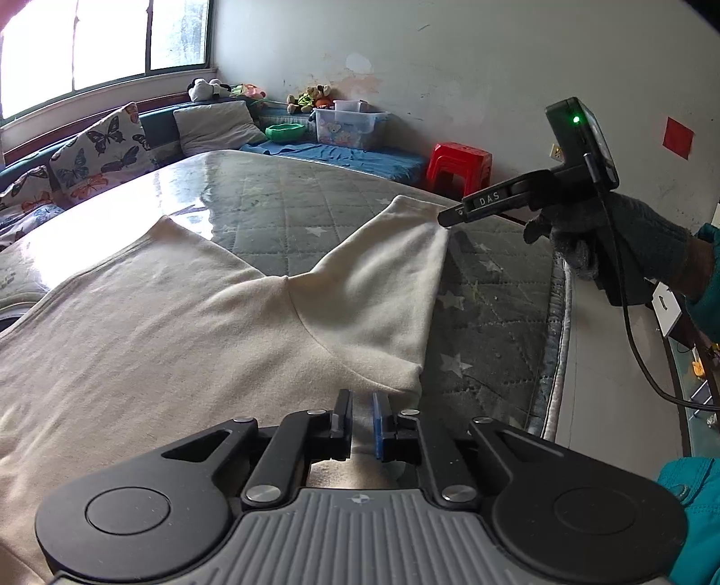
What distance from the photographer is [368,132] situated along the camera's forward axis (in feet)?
5.987

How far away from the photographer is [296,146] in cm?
188.5

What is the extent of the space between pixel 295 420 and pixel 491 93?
6.757 ft

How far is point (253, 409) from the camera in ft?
0.555

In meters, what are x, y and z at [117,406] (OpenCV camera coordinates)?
(-0.145, 0.053, 0.154)

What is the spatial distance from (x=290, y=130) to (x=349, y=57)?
2.229 ft

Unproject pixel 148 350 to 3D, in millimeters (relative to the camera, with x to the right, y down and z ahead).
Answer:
(-142, 23, 189)

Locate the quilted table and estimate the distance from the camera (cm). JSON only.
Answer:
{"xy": [315, 203], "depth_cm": 39.8}

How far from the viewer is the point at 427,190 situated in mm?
1745

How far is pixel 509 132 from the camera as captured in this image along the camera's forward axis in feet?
5.208

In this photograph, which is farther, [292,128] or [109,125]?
[292,128]

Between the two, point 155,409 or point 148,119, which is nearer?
point 155,409

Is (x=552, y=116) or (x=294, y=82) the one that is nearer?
(x=552, y=116)

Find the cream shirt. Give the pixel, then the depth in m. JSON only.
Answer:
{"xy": [158, 342], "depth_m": 0.195}

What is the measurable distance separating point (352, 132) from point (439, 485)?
2.140 metres

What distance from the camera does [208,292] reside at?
9.36 inches

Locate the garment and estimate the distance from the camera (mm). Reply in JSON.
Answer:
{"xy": [171, 324], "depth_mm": 209}

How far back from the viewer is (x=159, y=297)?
0.230 metres

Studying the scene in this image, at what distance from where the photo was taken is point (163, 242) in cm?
30.1

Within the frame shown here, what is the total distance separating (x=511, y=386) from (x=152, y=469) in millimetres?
208
